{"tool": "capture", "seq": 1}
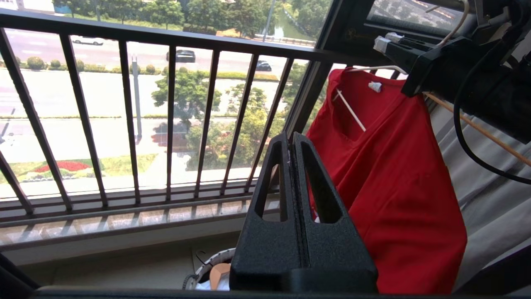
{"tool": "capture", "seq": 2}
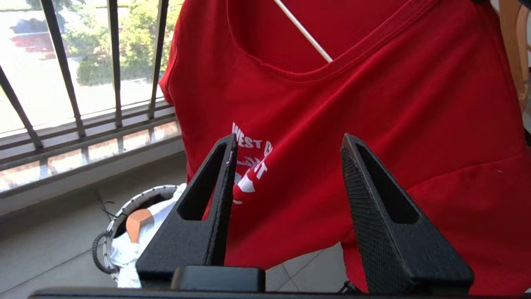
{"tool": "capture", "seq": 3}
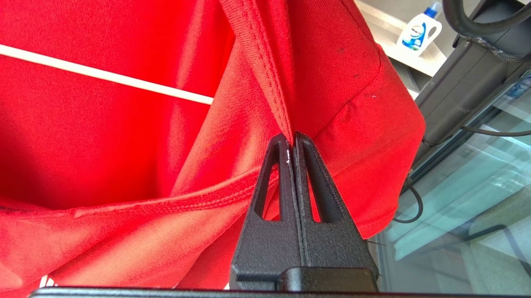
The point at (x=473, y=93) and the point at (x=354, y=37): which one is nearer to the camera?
the point at (x=354, y=37)
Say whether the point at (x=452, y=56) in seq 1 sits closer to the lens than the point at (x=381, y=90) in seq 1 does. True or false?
true
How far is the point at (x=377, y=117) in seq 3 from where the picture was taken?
15.9 cm
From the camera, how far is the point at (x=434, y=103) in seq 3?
32.8 cm
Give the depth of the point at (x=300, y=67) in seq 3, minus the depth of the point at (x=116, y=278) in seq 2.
-66.9 cm
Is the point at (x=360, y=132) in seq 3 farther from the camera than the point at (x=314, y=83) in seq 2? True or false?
false
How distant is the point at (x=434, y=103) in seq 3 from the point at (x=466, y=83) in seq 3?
4.0 cm
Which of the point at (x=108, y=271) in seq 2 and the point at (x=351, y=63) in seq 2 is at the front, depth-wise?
the point at (x=351, y=63) in seq 2
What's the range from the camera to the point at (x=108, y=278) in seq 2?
81.3 cm
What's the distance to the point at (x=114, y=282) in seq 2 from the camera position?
81.7 cm
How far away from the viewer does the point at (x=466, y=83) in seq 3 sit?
29.3 cm
